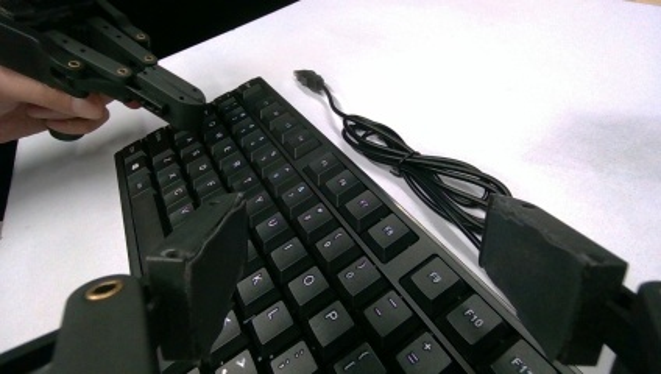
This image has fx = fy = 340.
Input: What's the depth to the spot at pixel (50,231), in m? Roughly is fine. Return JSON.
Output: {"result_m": 0.23}
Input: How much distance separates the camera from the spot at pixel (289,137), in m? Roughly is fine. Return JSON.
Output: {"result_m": 0.21}
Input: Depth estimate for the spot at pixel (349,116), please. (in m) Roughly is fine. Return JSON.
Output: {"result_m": 0.23}
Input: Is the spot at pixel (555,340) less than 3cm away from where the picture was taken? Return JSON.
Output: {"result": false}
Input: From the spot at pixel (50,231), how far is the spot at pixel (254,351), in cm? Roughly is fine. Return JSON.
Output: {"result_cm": 19}
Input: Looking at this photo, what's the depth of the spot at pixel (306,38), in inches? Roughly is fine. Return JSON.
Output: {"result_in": 14}
